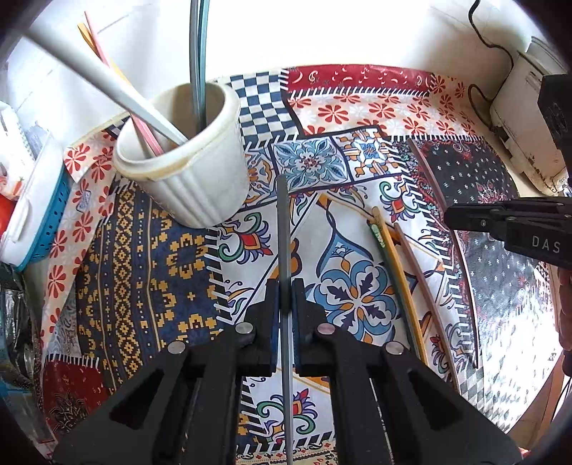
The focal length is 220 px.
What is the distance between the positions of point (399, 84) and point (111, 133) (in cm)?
42.9

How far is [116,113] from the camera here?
20.0 cm

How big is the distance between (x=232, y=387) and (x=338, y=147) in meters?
0.225

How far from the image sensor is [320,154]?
0.710 feet

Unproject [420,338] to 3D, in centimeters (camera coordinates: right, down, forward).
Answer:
(11.0, 8.9, 14.1)

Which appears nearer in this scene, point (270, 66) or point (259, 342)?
point (259, 342)

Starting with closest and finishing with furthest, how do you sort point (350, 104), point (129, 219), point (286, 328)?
point (286, 328)
point (129, 219)
point (350, 104)

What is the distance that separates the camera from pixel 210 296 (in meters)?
0.162

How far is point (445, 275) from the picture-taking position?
0.541 ft

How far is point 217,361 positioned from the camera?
0.197ft

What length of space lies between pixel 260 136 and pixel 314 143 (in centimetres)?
5.9

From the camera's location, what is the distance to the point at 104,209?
19.3 cm

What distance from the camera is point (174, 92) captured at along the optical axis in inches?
5.09

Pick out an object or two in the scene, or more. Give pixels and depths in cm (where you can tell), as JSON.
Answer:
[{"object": "white ribbed cup", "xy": [200, 182], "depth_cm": 12.7}, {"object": "yellow chopstick", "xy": [397, 264], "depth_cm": 16.5}, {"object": "glossy patchwork tablecloth", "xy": [142, 271], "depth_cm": 16.9}, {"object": "dark green chopstick", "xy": [383, 246], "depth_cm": 17.1}, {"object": "teal perforated basket", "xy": [49, 222]}, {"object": "white appliance", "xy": [526, 118]}]

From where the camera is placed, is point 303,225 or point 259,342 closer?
point 259,342

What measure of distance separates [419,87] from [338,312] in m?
0.362

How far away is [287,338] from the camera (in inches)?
4.39

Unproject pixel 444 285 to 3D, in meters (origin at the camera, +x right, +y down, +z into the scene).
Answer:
(0.148, 0.052, 0.161)
